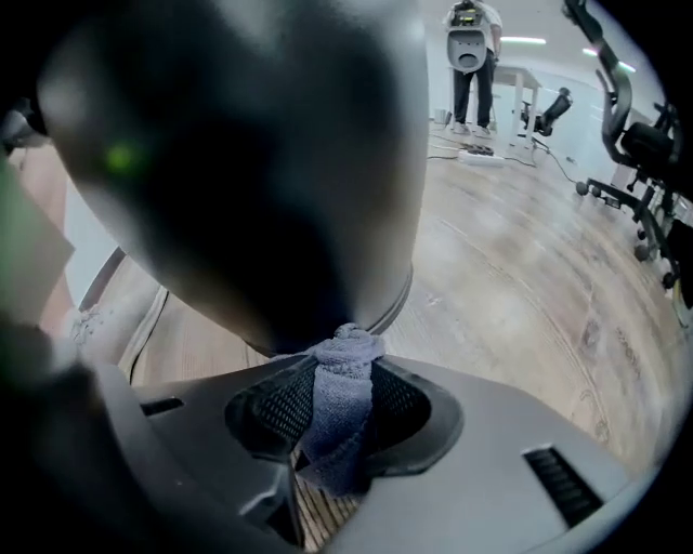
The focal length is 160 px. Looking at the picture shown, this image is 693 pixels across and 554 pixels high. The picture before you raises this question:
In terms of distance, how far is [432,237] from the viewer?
0.20 meters

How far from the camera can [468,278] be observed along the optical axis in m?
0.15

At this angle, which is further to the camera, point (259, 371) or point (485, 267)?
point (485, 267)

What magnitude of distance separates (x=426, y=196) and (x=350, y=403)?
1.080 feet

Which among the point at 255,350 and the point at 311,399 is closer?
the point at 311,399

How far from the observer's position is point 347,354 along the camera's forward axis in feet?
0.29

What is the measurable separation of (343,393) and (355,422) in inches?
0.80

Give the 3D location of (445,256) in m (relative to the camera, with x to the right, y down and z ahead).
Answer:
(0.120, -0.021, 0.174)

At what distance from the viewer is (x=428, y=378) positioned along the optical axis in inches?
2.38

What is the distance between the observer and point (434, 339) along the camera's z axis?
122 mm

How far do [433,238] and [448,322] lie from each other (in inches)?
4.60

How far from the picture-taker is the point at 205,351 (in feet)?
0.47

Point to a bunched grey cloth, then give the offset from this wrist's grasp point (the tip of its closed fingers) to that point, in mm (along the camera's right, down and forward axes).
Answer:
[341, 400], offset (6, 15, -30)

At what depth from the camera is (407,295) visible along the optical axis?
0.495ft

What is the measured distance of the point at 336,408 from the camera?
7.6cm

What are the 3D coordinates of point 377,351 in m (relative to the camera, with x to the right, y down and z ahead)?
(0.020, 0.046, 0.093)

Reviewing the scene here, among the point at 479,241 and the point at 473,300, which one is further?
the point at 479,241

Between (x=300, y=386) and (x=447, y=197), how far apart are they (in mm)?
354
